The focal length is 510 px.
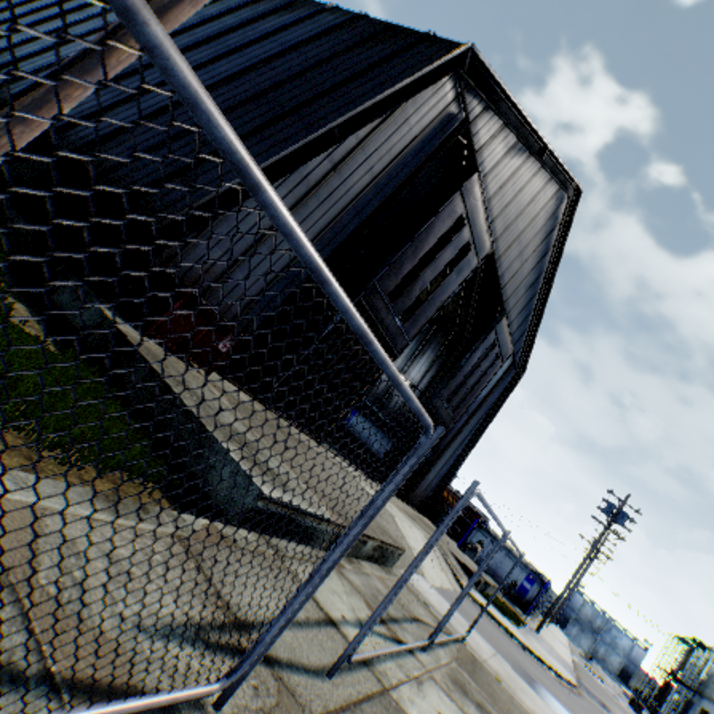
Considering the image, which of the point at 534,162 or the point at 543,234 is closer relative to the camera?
the point at 534,162

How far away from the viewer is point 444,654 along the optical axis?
914 centimetres

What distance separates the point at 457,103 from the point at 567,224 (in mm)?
13005

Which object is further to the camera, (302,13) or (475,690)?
(302,13)

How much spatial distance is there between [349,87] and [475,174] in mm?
6043

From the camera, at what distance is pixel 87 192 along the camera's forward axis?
1249 mm

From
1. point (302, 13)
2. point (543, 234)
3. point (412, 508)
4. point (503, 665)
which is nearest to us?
point (503, 665)

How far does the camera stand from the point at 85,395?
678 centimetres

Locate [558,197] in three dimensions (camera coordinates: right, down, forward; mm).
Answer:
(9617, -7628, 22669)

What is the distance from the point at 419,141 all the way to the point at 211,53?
6806 millimetres

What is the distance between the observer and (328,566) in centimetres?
351

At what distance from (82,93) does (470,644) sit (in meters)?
12.3

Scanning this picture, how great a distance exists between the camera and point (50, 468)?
4.93 m

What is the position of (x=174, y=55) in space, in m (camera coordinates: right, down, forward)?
(-0.41, -0.70, 1.16)

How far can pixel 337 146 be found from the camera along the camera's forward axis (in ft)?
40.7

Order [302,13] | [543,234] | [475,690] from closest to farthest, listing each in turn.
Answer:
[475,690] → [302,13] → [543,234]

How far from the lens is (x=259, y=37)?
15081mm

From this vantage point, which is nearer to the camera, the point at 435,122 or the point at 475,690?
the point at 475,690

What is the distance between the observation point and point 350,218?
1416 cm

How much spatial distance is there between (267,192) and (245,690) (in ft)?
12.1

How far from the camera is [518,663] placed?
1615 centimetres

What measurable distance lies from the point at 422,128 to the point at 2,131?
12.8 m

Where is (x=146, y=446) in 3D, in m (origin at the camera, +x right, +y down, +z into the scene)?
(-2.54, 1.05, 6.81)
